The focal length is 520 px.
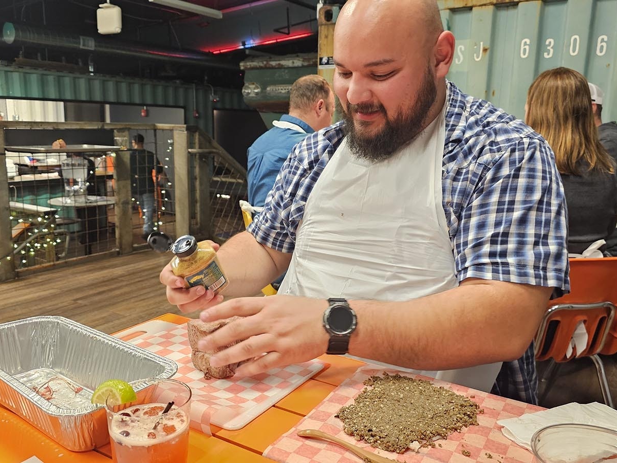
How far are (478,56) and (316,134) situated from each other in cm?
245

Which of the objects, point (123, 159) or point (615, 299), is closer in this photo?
point (615, 299)

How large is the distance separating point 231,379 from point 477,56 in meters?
3.27

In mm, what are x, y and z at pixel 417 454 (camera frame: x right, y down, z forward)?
(191, 390, 919)

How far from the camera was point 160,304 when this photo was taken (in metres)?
4.44

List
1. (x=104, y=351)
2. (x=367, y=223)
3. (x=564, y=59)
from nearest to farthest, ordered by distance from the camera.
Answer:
(x=104, y=351) → (x=367, y=223) → (x=564, y=59)

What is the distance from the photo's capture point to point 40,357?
1307 millimetres

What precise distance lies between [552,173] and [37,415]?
1.28 meters

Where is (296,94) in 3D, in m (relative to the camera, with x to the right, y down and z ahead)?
(-0.09, -0.98, 3.72)

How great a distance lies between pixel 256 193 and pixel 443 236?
2.37 metres

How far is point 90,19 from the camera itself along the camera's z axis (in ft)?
36.0

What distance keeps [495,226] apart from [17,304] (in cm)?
418

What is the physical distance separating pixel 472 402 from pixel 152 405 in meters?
0.63

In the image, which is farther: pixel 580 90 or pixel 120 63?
pixel 120 63

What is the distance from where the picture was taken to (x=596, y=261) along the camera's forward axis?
2174mm

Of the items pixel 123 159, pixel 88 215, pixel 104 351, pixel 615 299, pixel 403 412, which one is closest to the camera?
pixel 403 412

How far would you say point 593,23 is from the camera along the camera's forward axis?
335 cm

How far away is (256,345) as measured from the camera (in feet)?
3.64

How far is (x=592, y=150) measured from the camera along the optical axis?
2578 mm

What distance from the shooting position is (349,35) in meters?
1.36

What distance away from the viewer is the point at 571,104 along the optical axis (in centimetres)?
256

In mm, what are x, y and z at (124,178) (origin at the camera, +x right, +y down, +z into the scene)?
(-2135, -618, 5967)

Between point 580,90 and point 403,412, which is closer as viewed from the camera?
point 403,412
